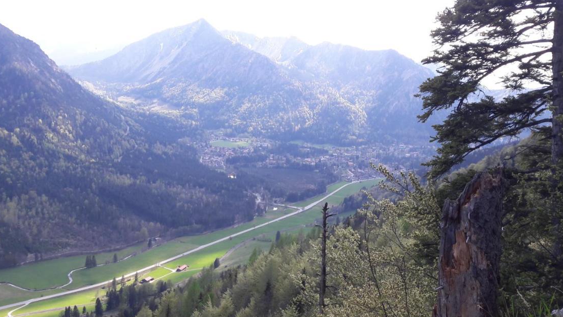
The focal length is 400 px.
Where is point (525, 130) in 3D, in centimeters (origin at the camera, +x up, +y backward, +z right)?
(93, -1300, 804)

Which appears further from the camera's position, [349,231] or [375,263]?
[349,231]

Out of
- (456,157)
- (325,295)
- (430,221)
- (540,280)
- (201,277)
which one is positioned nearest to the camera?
(540,280)

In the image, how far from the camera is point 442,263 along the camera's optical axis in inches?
308

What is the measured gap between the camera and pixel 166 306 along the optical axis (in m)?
53.1

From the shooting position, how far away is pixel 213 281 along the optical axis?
63385mm

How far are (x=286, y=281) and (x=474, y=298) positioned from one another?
31.7 metres

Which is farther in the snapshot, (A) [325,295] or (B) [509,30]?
(A) [325,295]

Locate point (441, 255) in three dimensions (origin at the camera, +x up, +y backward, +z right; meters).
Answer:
(-1.94, -7.86, 3.18)

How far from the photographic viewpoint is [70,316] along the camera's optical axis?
7959cm

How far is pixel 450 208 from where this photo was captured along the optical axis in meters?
7.87

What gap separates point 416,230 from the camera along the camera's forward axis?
11.9 metres

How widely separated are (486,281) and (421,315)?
9.92 ft

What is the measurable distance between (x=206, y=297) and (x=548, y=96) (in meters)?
49.1

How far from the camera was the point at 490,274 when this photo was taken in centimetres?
737

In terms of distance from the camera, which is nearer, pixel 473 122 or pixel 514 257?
pixel 514 257

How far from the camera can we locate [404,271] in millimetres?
9199

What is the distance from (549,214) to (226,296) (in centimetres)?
3910

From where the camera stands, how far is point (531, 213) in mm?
9360

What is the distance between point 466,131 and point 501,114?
1.31m

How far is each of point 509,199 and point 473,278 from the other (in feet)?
12.7

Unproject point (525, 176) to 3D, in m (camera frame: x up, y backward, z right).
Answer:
(-0.45, -10.11, 6.26)

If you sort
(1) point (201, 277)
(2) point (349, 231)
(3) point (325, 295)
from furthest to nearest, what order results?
(1) point (201, 277), (3) point (325, 295), (2) point (349, 231)
